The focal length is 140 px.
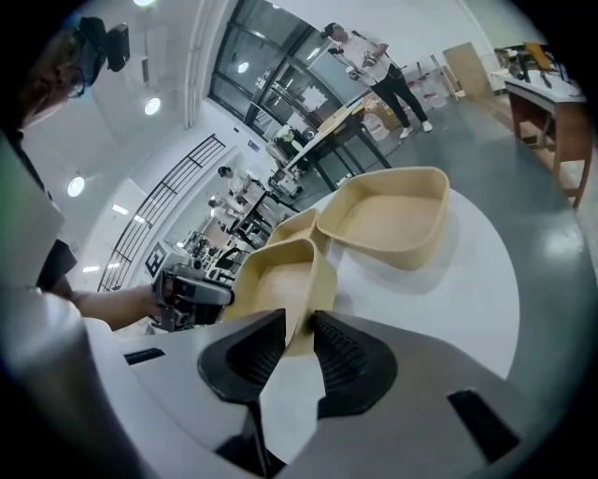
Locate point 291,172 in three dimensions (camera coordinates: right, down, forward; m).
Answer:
(-0.250, -2.263, 4.235)

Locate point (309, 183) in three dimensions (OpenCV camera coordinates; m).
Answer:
(0.231, -1.382, 3.129)

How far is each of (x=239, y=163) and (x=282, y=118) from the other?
2.252m

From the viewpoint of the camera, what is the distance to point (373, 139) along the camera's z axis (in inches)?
75.31

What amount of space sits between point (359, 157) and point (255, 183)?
70.96 inches

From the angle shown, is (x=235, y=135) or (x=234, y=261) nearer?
(x=234, y=261)

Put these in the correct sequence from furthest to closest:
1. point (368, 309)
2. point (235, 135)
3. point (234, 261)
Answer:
1. point (235, 135)
2. point (234, 261)
3. point (368, 309)

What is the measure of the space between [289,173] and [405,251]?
4926 millimetres

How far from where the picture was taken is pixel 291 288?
0.160 m

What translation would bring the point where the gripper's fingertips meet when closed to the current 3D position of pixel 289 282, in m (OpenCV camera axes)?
(-0.006, -0.006, 0.061)

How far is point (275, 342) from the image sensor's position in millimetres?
88

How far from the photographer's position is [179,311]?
0.184 m

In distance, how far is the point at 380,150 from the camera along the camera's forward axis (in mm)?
1566

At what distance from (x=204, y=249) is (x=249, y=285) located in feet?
15.527

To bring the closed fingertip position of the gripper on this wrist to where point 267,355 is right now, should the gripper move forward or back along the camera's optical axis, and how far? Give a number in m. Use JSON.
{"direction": "back", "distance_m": 0.026}

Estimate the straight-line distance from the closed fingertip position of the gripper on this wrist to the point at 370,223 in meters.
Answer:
0.160

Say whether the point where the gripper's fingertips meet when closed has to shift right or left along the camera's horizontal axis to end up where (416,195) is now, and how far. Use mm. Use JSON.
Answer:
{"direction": "right", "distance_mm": 156}

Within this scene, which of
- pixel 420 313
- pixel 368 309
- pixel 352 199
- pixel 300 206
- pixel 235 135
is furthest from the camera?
pixel 235 135

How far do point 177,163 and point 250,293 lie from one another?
5747 millimetres

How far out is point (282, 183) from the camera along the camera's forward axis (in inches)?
120.67

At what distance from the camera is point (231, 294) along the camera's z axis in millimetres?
188

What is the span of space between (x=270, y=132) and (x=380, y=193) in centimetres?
490.8

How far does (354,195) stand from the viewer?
0.741 feet

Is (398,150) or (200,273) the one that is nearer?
(200,273)

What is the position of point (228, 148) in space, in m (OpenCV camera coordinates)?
(-2.534, -3.379, 4.154)

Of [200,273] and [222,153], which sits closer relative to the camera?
[200,273]

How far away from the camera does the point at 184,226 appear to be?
3.871 m
